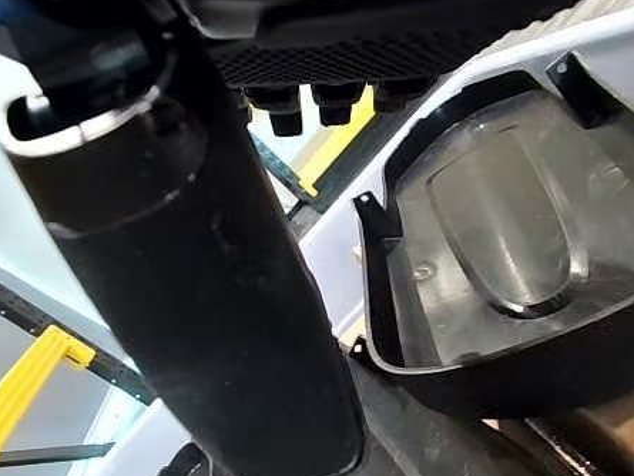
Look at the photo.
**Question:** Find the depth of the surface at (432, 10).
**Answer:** 5.5 centimeters

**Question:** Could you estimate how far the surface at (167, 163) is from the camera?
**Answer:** 5.4 centimeters

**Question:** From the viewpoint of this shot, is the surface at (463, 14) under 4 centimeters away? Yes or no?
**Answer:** no

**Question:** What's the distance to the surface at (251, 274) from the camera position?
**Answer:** 6.3 centimeters

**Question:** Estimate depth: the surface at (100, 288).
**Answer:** 5.9 centimeters

